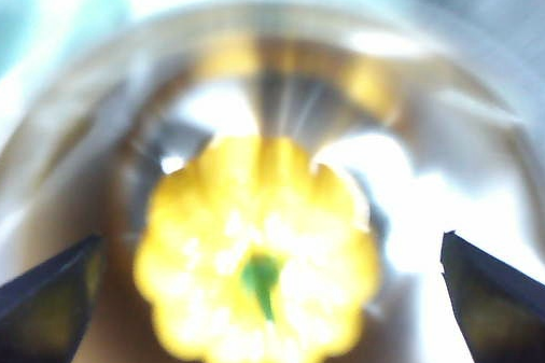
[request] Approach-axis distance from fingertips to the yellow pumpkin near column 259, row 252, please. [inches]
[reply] Still 0.9 in.
